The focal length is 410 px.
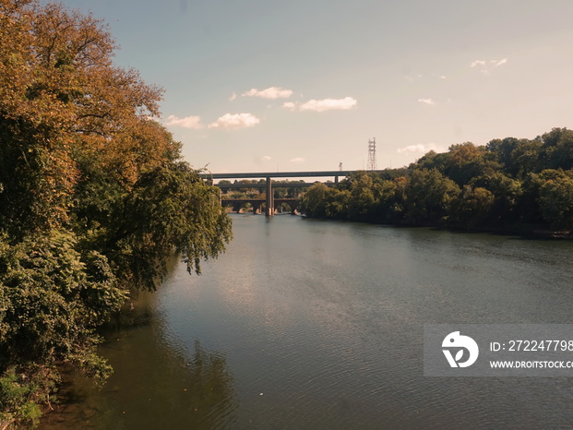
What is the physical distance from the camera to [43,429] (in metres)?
13.2

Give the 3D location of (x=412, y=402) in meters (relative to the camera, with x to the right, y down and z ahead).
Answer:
(5.02, 7.47, 16.35)

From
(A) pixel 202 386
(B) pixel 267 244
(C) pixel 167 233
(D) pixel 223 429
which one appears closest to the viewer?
(D) pixel 223 429

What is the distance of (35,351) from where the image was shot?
1406 cm

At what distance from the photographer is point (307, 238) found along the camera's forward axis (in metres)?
74.3

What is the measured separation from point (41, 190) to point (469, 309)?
26301 millimetres

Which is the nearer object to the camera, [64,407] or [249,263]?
[64,407]

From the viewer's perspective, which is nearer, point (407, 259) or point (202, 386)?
point (202, 386)

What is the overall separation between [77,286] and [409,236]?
66438mm

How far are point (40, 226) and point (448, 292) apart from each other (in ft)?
94.2

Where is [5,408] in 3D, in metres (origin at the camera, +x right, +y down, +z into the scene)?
(-8.51, 5.84, 12.14)

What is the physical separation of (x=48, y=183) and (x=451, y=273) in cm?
3602

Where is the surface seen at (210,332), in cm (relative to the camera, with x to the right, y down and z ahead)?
(-438, 680, 2349)

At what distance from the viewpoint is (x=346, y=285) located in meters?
35.4

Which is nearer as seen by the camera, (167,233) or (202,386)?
(202,386)

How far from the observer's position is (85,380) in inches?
666

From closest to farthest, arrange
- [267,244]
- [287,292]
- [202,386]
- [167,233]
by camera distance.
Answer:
[202,386], [167,233], [287,292], [267,244]

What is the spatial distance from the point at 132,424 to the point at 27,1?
65.5 ft

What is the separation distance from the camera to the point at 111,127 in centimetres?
2479

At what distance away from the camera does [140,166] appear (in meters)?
24.3

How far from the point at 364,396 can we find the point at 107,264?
489 inches

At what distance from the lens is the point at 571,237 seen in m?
66.4

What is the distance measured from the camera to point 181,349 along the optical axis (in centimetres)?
2096
